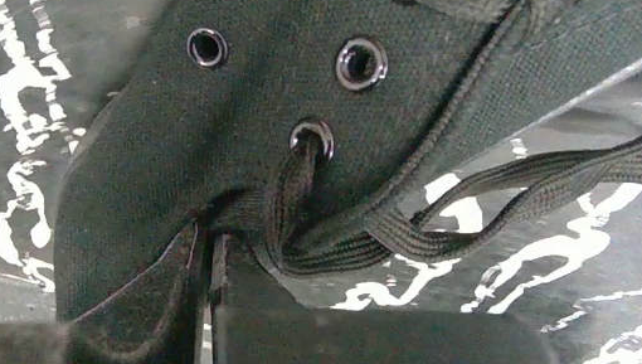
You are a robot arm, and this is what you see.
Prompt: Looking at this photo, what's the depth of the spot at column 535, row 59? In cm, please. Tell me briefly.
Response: Depth: 8.8 centimetres.

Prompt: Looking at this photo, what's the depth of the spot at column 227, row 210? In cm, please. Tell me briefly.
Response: Depth: 11.1 centimetres.

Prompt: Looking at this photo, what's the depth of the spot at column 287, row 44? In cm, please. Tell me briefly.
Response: Depth: 9.0 centimetres.

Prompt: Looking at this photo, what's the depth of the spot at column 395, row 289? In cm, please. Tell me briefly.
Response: Depth: 21.3 centimetres.

